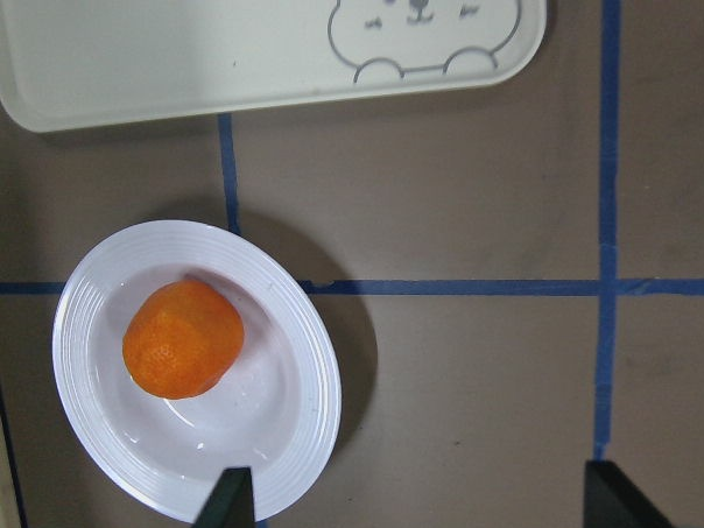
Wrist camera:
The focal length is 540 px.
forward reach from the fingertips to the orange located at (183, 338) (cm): 17.3
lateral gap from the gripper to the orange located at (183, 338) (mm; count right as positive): -131
